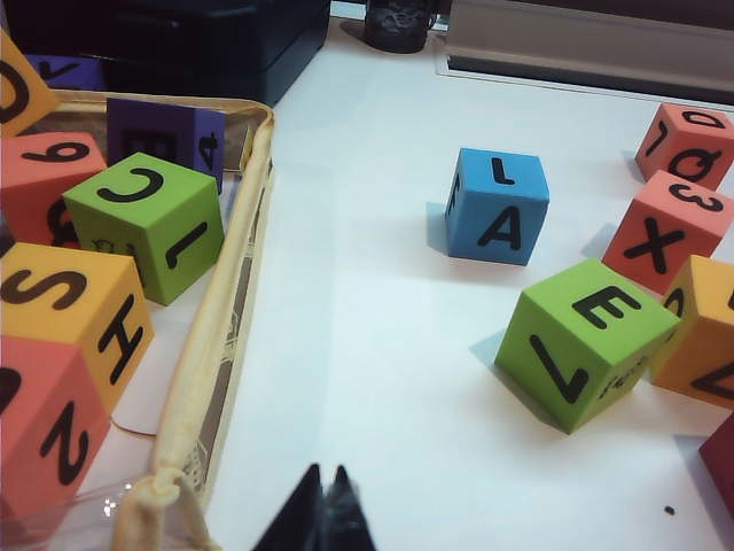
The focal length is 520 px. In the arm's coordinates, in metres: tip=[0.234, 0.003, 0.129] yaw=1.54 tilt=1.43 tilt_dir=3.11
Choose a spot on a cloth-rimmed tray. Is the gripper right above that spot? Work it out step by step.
Cloth-rimmed tray: at (219, 333)
Going straight down, the gripper lands: below the image
Offset right in the image ≈ -0.049 m
Offset up in the image ≈ 0.093 m
Image right, in the arm's axes = (cos(yaw), sin(yaw)) = (cos(1.54), sin(1.54)) = (0.031, 1.000)
Image up, in the arm's axes = (-sin(yaw), cos(yaw)) = (-1.000, 0.031)
Move = offset right × image right + offset up × image up = -0.049 × (0.031, 1.000) + 0.093 × (-1.000, 0.031) = (-0.095, -0.046) m
New position = tip + move = (0.234, 0.003) + (-0.095, -0.046) = (0.139, -0.043) m
Distance to move = √((-0.095)² + (-0.046)²) = 0.106 m
Lined up (within 0.02 m)? 0.106 ≥ 0.02, so no
